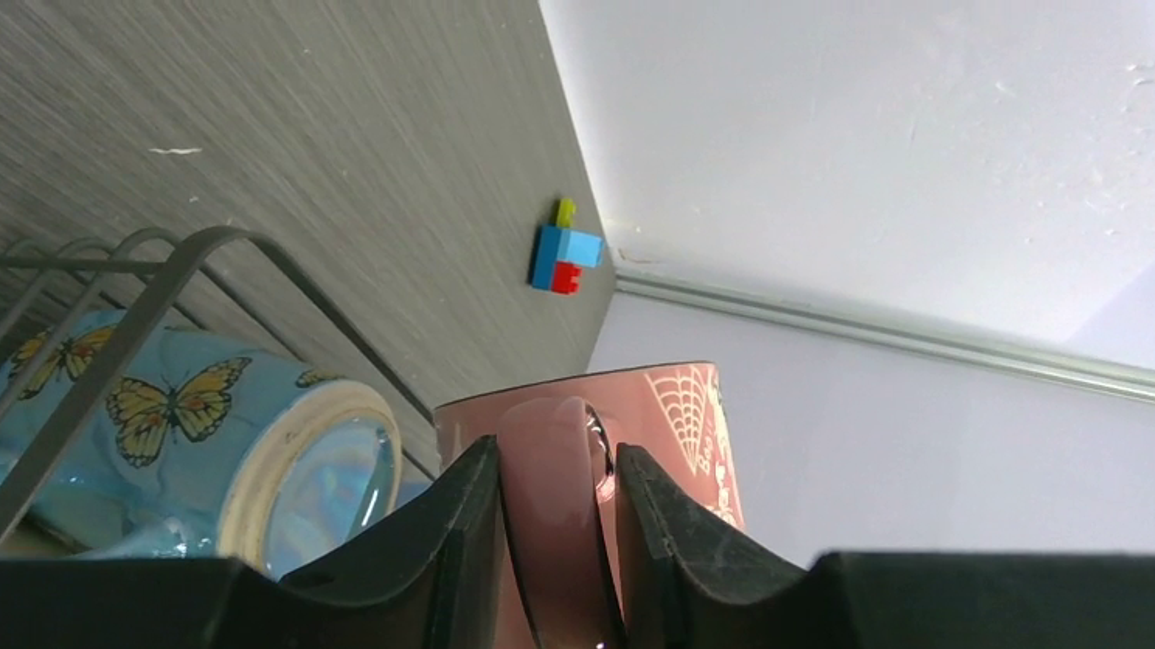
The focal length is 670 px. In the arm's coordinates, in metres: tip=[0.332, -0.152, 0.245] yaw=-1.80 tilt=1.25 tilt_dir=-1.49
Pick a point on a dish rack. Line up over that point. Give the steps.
Dish rack: at (92, 263)
Spot straight below the gripper: left of the image
Gap right in the image: about 0.022 m
Gap up in the image: about 0.014 m
Image right, in the arm's axes = (cos(yaw), sin(yaw)) = (cos(-1.80), sin(-1.80)) = (-0.227, -0.974)
Image up, in the arm's axes = (-sin(yaw), cos(yaw)) = (0.974, -0.227)
Move = gap right * image right + gap up * image up = 0.022 * (-0.227, -0.974) + 0.014 * (0.974, -0.227) = (0.009, -0.025) m
Goal = tip + move = (0.332, -0.152) + (0.009, -0.025) = (0.341, -0.177) m
Distance to move = sqrt(0.009^2 + (-0.025)^2) = 0.027 m
Lined up already (within 0.02 m)? 0.027 >= 0.02, so no
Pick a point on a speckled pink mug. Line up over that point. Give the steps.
Speckled pink mug: at (558, 423)
Spot straight below the gripper: left of the image
Gap right in the image: about -0.010 m (as if seen from straight overhead; perspective puts the point's pixel right of the landing spot)
Gap up in the image: about 0.017 m
Image right, in the arm's axes = (cos(yaw), sin(yaw)) = (cos(-1.80), sin(-1.80)) = (-0.227, -0.974)
Image up, in the arm's axes = (-sin(yaw), cos(yaw)) = (0.974, -0.227)
Move = gap right * image right + gap up * image up = -0.010 * (-0.227, -0.974) + 0.017 * (0.974, -0.227) = (0.019, 0.006) m
Goal = tip + move = (0.332, -0.152) + (0.019, 0.006) = (0.351, -0.146) m
Distance to move = sqrt(0.019^2 + 0.006^2) = 0.01992 m
Lined up already (within 0.02 m)? 0.01992 < 0.02, so yes
